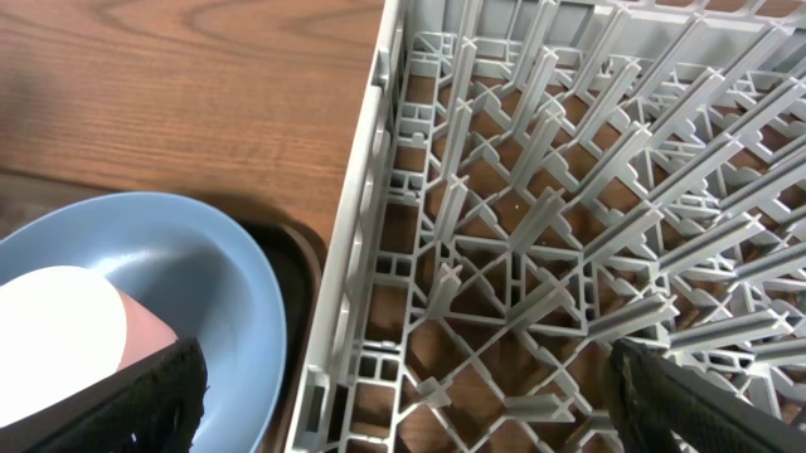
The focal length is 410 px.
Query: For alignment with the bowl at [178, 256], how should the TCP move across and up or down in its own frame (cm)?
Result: 15.5 centimetres left; 6.6 centimetres down
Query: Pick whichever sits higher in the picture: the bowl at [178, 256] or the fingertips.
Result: the bowl at [178, 256]
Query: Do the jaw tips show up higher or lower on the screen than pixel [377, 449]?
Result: higher
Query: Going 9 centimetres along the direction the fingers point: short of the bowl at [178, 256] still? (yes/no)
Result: yes
